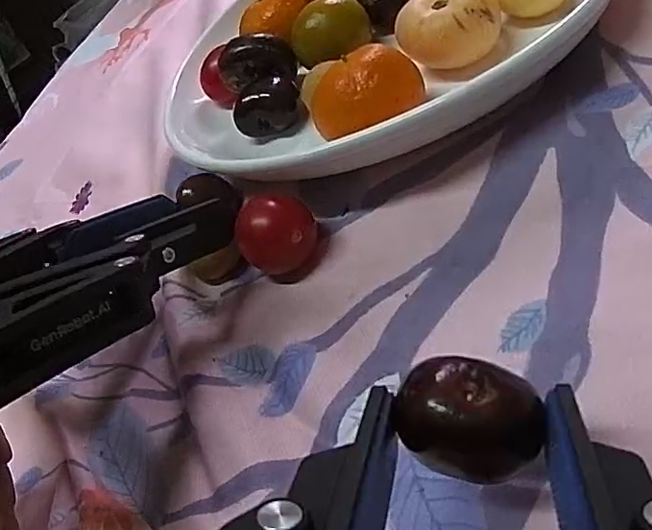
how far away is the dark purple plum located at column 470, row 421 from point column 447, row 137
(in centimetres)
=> 14.3
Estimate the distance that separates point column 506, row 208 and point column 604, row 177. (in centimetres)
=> 3.5
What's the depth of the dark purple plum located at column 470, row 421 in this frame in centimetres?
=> 10.7
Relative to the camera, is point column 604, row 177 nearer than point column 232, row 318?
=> Yes
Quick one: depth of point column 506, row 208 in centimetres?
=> 19.3
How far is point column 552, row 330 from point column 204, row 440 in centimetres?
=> 12.4
